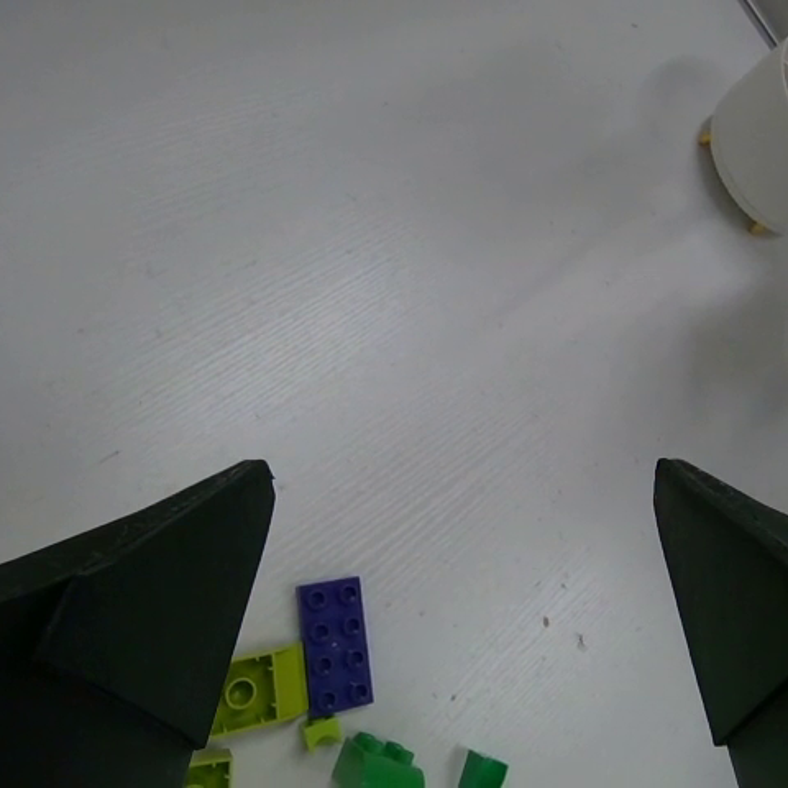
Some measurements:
Relative to the lime green lego brick seen at (266, 690), which way, right or left in the camera view, is the gripper's sideways misalignment?
A. right
B. left

A. right

Which side of the frame should the arm head for if it wants to avoid the lime green lego brick seen at (266, 690): right or left?
A. left
B. right

B. right

